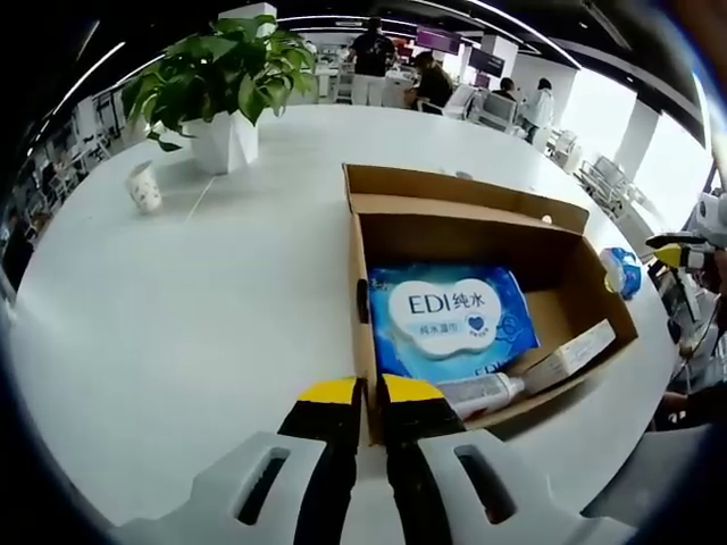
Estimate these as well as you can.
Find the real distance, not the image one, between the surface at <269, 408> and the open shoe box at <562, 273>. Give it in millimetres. Roughly 375 millimetres in a straight line.
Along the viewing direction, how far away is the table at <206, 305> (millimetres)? The table at <206, 305> sits about 205 millimetres away.
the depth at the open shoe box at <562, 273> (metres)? I'd say 0.253 metres.
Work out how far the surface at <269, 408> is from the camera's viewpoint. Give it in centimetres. It's roughly 15.7 centimetres from the lens.
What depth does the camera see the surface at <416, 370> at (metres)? The surface at <416, 370> sits about 0.167 metres away.
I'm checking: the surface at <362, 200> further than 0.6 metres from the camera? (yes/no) No.
